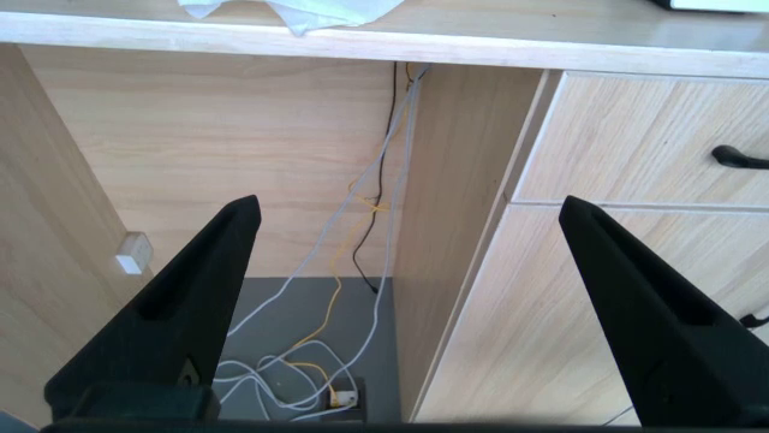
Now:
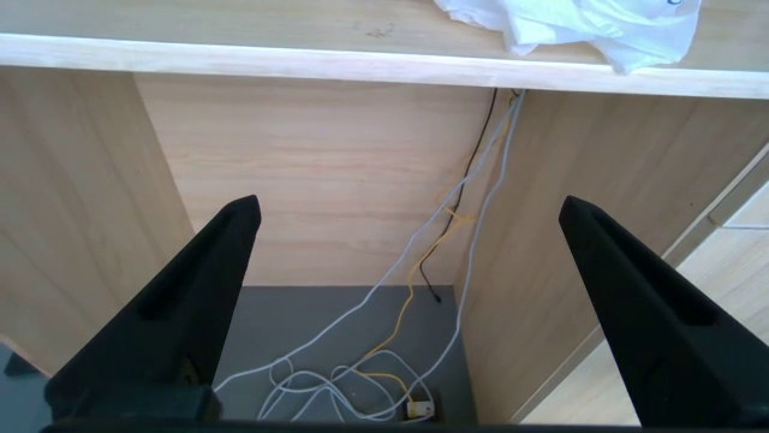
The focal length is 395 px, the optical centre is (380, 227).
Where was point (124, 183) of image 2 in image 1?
[17, 168]
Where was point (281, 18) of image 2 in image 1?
out of view
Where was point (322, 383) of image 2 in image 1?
[247, 372]
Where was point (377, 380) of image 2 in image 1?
[303, 370]
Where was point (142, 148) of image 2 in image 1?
[44, 135]
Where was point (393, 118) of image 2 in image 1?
[298, 106]
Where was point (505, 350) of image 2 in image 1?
[413, 339]
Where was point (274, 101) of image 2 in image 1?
[175, 89]
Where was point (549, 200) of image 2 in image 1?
[433, 185]
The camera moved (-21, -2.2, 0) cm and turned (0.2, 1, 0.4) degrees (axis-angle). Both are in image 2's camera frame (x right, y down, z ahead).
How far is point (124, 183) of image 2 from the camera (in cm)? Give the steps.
Same point in image 1: (17, 168)
Lens distortion: small
Corrected for the turn = (17, 168) rotated by (-0.2, -1, -0.4) degrees = (4, 171)
Disparity in x = 4 - 124 = -120 px
Pixels from centre = 4 - 380 = -376 px
Depth = (focal length * move right - pixels from centre * move ahead) / disparity = (395 * (-21) - (-376) * 0) / (-120) = (-8295 - 0) / (-120) = -8295 / (-120) = 69.1 cm
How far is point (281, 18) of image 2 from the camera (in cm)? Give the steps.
Same point in image 1: out of view, so can't triangulate
Estimated depth ≈ 26.0 cm
